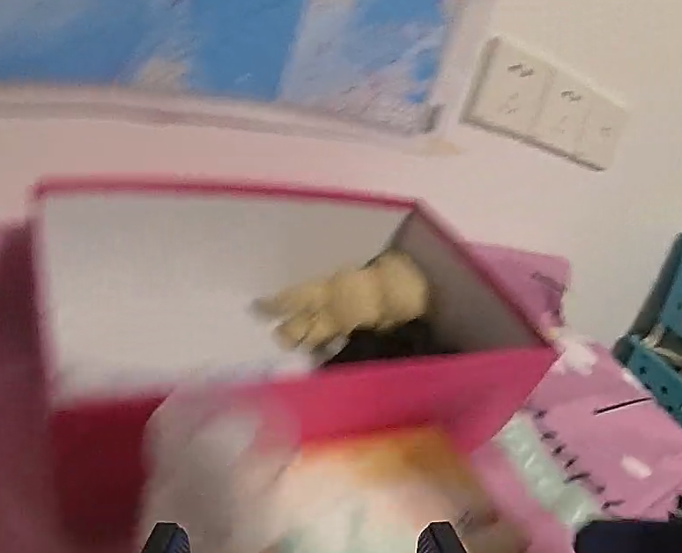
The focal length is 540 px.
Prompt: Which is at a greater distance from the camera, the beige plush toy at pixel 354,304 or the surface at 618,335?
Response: the surface at 618,335

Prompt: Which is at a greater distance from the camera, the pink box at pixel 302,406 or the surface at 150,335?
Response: the surface at 150,335

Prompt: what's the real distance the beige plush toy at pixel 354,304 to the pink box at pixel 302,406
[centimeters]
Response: 16.6 centimeters

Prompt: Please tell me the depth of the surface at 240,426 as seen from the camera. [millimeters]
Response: 155 millimeters

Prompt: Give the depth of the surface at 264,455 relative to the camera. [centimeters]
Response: 15.3 centimeters

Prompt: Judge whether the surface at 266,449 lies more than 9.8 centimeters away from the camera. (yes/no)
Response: yes

